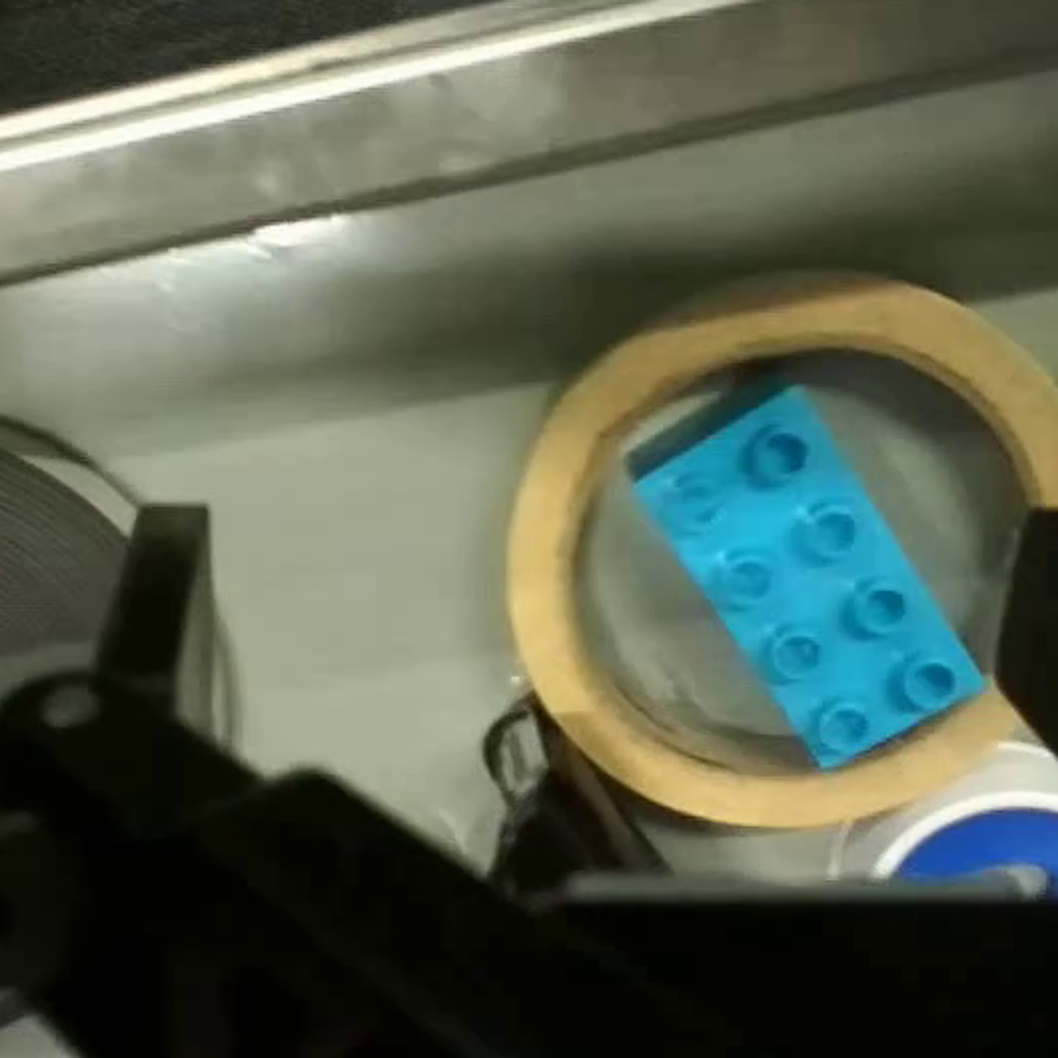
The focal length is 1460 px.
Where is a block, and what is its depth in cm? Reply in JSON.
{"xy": [747, 484], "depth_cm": 26.1}
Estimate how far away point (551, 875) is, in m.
0.27
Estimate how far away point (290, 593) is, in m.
0.29
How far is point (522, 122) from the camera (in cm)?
21.2
